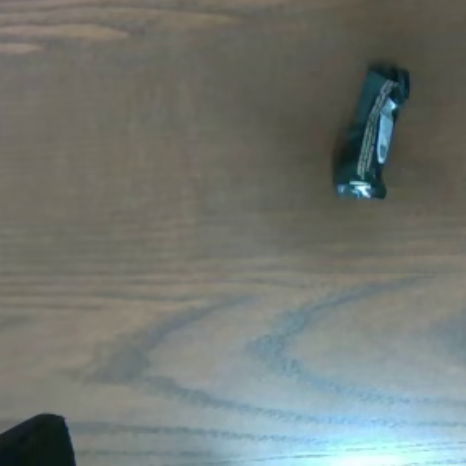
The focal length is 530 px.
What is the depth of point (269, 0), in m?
0.343
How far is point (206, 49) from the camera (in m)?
0.343
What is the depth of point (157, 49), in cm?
34.6
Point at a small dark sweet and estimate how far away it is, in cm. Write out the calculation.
Position in the image: (385, 89)
Edges: (356, 198), (386, 67)
Size in pixels = sqrt((386 - 356)^2 + (198 - 67)^2) = 134 px
Actual size ≈ 8.1 cm
Depth = focal length * actual size / size in pixels = 530 * 8.1 / 134 = 32.0 cm
